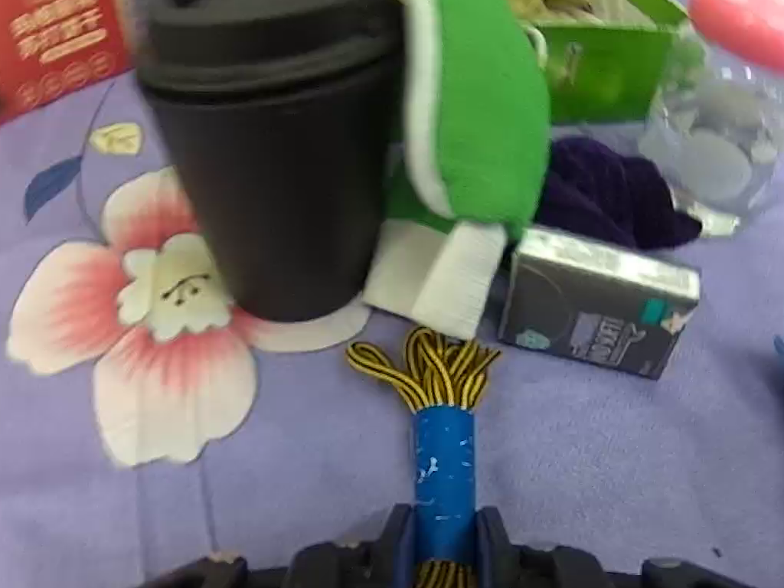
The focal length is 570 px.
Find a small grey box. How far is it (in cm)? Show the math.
Location: (595, 307)
Edges: (508, 282), (686, 325)
Apparent size = √((686 − 508)² + (325 − 282)²) = 183 px
Real size ≈ 6.3 cm
Distance from the camera = focal length × real size / apparent size = 570 × 6.3 / 183 = 19.6 cm
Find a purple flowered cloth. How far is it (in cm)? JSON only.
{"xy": [58, 483], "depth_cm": 16.2}
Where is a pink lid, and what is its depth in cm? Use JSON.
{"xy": [759, 21], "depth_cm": 17.2}
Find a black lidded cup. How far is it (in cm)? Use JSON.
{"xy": [282, 130], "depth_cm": 13.6}
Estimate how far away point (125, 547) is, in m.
0.154
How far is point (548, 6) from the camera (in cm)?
27.4
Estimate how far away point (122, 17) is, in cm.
28.2
